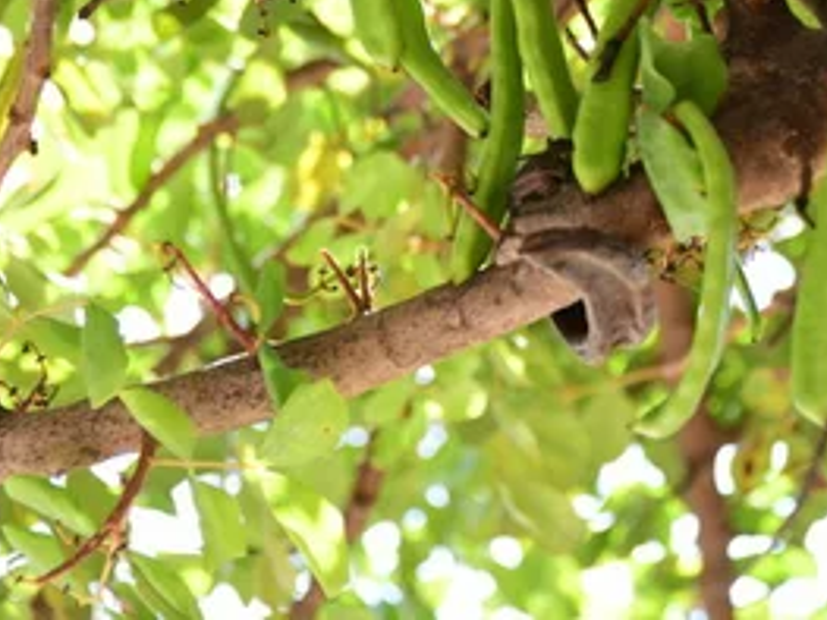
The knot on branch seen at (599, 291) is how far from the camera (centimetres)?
Approximately 106.5 centimetres

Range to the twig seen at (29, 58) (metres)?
Approximately 1.326 metres

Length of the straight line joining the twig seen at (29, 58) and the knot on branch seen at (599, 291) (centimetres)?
Approximately 35.8 centimetres

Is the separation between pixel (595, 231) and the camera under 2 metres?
Yes

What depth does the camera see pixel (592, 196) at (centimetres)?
Approximately 109.2 centimetres

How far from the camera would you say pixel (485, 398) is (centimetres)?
Approximately 166.0 centimetres

